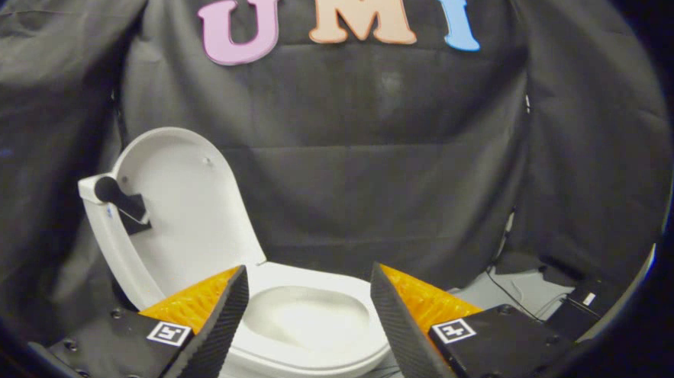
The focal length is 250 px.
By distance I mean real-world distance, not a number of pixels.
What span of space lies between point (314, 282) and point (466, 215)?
668 millimetres

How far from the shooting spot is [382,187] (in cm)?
83.0

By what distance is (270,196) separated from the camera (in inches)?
30.67

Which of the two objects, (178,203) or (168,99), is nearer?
(178,203)

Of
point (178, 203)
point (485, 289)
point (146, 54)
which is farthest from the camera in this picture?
point (485, 289)

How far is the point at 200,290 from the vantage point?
0.106 m

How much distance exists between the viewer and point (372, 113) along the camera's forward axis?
748 millimetres

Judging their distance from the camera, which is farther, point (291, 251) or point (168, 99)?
point (291, 251)

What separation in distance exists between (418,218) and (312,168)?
1.444 feet

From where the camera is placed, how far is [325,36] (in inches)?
24.38

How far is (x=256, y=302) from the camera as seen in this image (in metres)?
0.495

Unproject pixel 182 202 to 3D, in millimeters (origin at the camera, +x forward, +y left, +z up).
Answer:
(445, 317, -37)

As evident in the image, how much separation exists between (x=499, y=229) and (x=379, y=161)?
0.708m

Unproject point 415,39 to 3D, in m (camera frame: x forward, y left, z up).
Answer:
(0.647, -0.272, 0.551)

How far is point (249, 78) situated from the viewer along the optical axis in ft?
2.183

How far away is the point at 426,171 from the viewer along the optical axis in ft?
2.756

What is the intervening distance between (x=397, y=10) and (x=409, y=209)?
2.595 ft

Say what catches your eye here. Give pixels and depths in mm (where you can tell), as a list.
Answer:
- small black box (587,301)
- white lid (186,209): 456 mm
- white toilet (308,354): 321 mm
